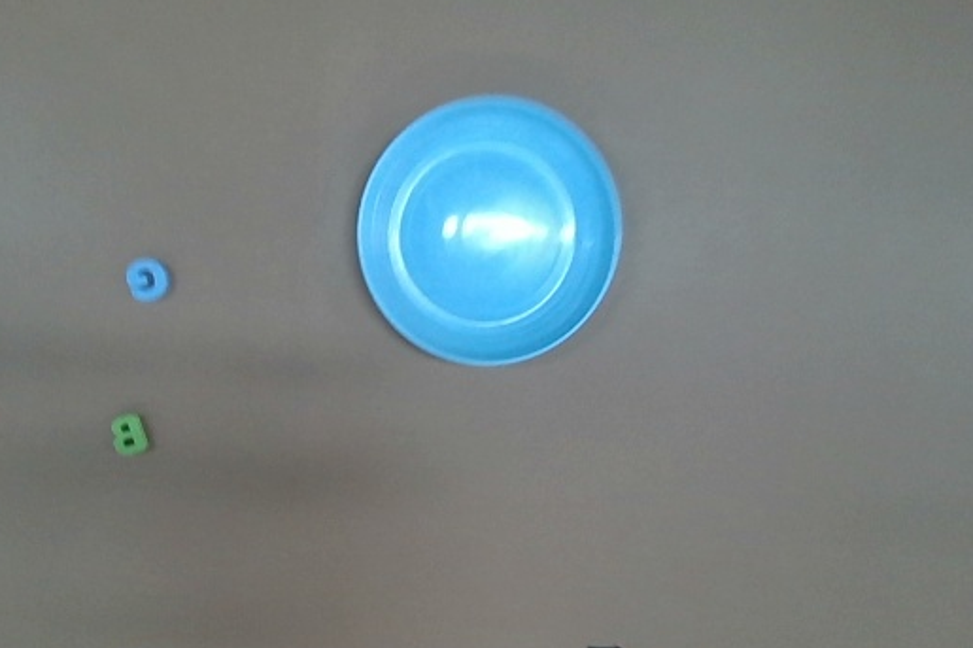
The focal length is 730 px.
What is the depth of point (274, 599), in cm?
62.4
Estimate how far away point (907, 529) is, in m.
0.614
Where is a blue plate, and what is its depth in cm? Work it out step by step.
Pixel: (492, 227)
Edges: (489, 97), (489, 363)
Span in the image = 363 − 97 = 266 px
Actual span ≈ 19.8 cm
Distance = focal length × actual span ÷ span in the image = 730 × 19.8 ÷ 266 = 54.3 cm
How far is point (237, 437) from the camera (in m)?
0.601
